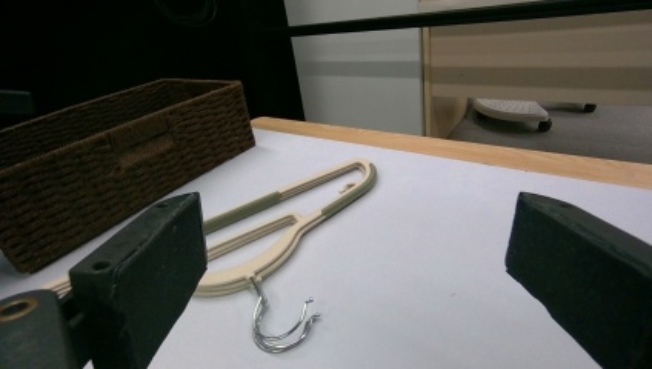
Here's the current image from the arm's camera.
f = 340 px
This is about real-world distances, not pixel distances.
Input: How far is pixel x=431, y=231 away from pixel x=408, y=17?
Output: 97.5 cm
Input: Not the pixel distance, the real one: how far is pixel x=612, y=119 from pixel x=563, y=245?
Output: 218.1 cm
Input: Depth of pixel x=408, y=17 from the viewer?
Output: 109.8 cm
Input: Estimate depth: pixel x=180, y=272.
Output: 8.0 cm
